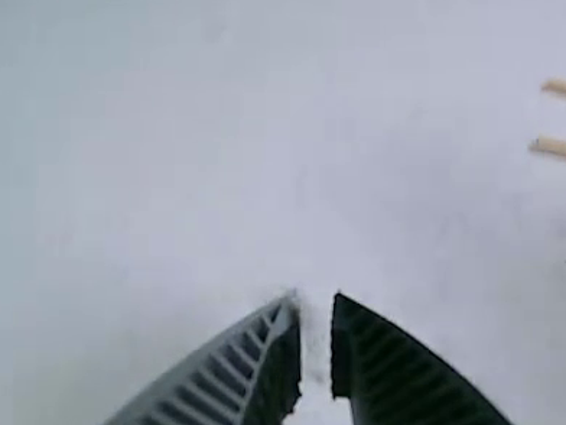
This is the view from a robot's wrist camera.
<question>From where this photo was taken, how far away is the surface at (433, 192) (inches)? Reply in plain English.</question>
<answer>The photo places the surface at (433, 192) at a depth of 10.6 inches.</answer>
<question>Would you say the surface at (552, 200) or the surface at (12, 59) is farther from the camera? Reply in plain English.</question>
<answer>In terms of distance to the camera, between the surface at (552, 200) and the surface at (12, 59) the larger belongs to the surface at (12, 59).</answer>
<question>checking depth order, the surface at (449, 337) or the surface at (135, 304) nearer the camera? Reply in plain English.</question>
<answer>Checking the surface at (449, 337) against the surface at (135, 304), the one with less depth is the surface at (449, 337).</answer>
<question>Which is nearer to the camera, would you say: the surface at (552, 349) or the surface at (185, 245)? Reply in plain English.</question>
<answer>Depth-wise, of the surface at (552, 349) and the surface at (185, 245), the nearer is the surface at (552, 349).</answer>
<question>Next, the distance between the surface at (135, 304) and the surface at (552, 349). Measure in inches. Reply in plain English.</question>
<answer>From the surface at (135, 304) to the surface at (552, 349) it is 6.2 inches.</answer>
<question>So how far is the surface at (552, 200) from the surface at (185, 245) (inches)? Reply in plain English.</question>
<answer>Taking depth into account, the surface at (552, 200) and the surface at (185, 245) are 6.0 inches apart.</answer>
